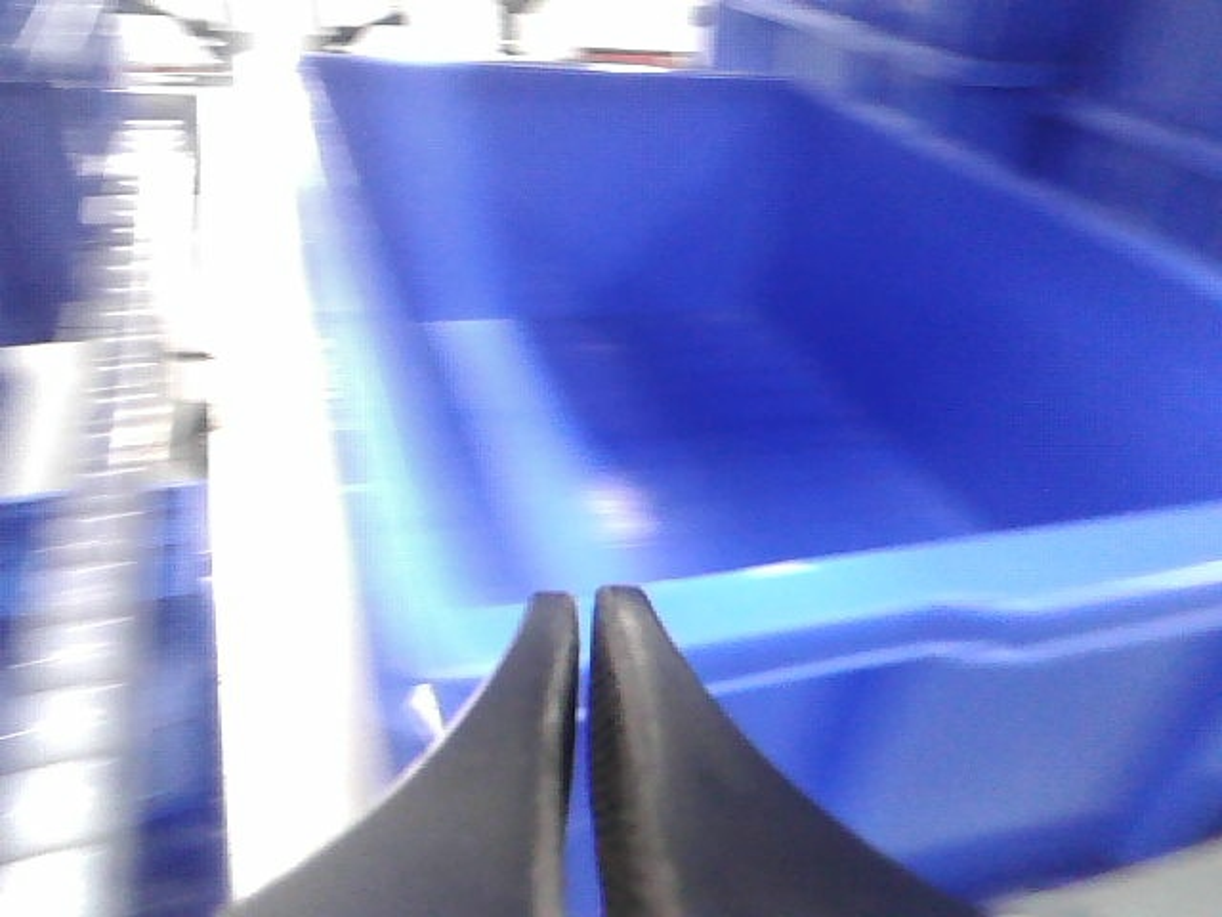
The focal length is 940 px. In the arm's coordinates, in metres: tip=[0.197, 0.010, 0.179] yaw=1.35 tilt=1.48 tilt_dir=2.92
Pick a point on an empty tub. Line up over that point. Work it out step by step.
Empty tub: pixel (919, 572)
Spot straight below the gripper: below the image
Offset right in the image: about 0.068 m
Offset up in the image: about 0.061 m
Image right, in the arm's axes = (cos(yaw), sin(yaw)) = (cos(1.35), sin(1.35)) = (0.219, 0.976)
Image up, in the arm's axes = (-sin(yaw), cos(yaw)) = (-0.976, 0.219)
Move = offset right * image right + offset up * image up = 0.068 * (0.219, 0.976) + 0.061 * (-0.976, 0.219) = (-0.045, 0.080) m
New position = tip + move = (0.197, 0.010) + (-0.045, 0.080) = (0.152, 0.090) m
Distance to move = sqrt((-0.045)^2 + 0.080^2) = 0.092 m
Lined up before moving (within 0.02 m)? 0.092 >= 0.02, so no
